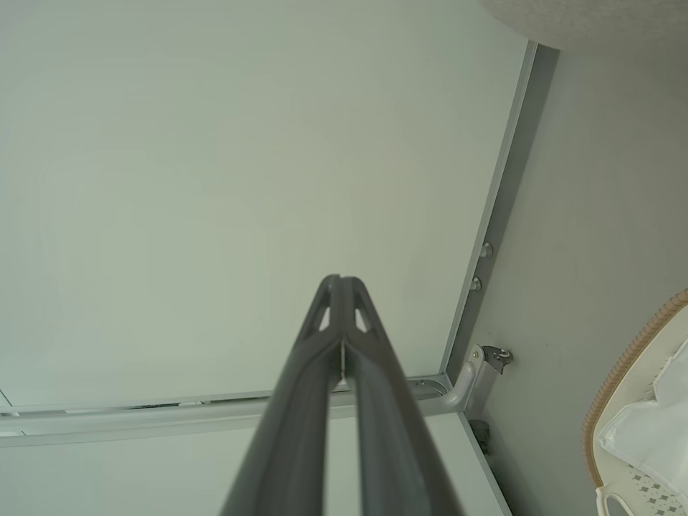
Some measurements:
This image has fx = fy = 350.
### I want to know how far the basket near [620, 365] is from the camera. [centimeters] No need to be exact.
About 36 cm

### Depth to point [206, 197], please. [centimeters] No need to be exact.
About 61 cm

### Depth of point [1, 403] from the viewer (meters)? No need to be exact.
About 0.74 m

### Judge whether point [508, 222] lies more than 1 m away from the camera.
No

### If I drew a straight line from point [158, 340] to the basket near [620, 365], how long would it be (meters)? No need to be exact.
About 0.78 m

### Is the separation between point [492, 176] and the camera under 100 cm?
Yes

